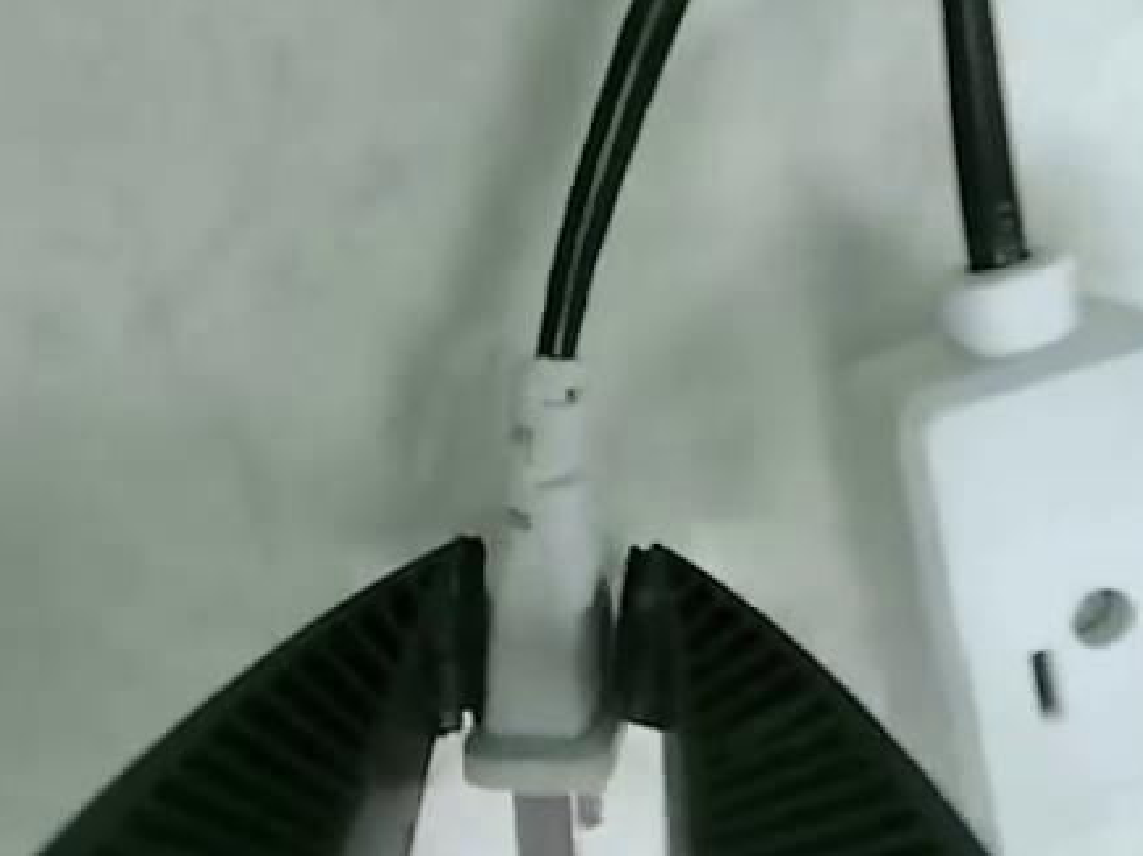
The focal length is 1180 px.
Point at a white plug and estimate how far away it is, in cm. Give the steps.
Location: (1044, 479)
Edge pixels: (1006, 268), (1098, 822)
Apparent size = √((1098 − 1006)² + (822 − 268)²) = 562 px
Actual size ≈ 5.4 cm
Depth = focal length × actual size / apparent size = 1180 × 5.4 / 562 = 11.3 cm
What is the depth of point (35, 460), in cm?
12.4
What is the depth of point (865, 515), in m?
0.127
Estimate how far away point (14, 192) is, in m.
0.117
